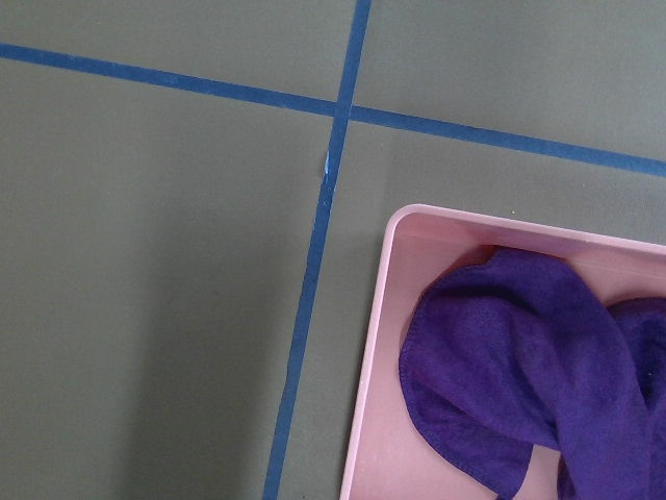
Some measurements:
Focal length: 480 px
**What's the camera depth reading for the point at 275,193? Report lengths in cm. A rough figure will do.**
34 cm, roughly.

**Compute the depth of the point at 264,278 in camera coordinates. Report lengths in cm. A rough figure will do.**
The depth is 34 cm.

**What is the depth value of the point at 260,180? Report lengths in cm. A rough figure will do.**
Depth: 34 cm.

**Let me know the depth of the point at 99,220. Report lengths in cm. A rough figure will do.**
Close to 34 cm.

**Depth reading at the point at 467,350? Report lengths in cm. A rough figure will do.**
31 cm, roughly.

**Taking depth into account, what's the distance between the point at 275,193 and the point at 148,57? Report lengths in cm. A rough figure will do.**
13 cm or so.

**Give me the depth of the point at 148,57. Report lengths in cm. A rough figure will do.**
About 34 cm.

